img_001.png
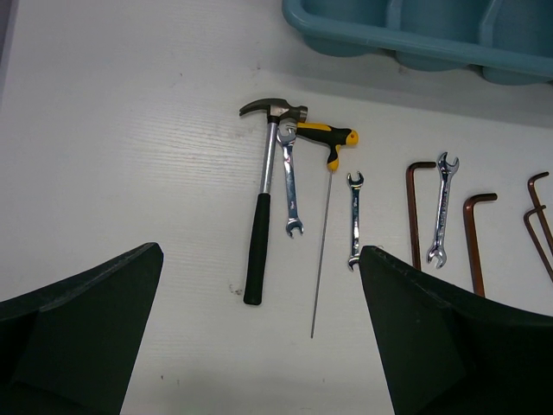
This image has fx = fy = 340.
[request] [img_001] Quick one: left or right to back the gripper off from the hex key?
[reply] left
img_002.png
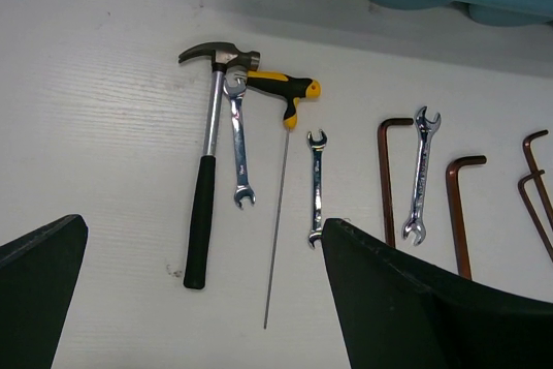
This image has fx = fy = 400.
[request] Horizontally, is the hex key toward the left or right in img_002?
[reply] right
